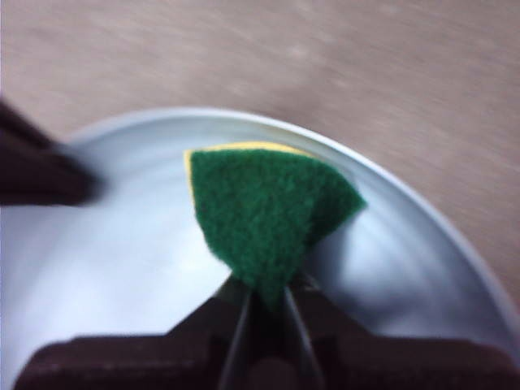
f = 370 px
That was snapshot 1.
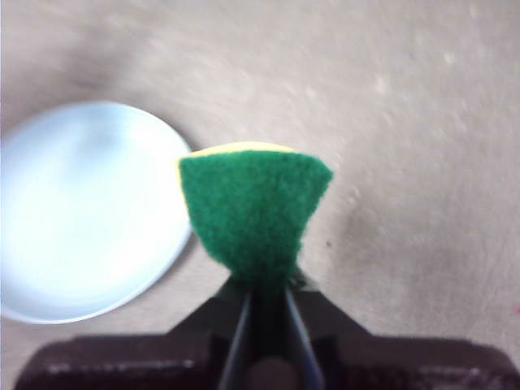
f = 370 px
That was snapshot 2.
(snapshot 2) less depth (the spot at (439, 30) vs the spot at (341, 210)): spot at (341, 210)
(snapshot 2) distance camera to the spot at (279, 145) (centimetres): 35.9
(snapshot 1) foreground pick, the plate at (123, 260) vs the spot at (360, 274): spot at (360, 274)
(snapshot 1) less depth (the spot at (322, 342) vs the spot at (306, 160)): spot at (322, 342)
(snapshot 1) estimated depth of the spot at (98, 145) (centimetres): 16.4
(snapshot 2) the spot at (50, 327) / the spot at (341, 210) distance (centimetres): 26.0
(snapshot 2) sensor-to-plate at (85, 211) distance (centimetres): 32.9
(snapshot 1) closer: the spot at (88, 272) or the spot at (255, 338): spot at (255, 338)
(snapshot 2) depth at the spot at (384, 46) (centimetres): 40.9
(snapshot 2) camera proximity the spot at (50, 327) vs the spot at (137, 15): spot at (50, 327)
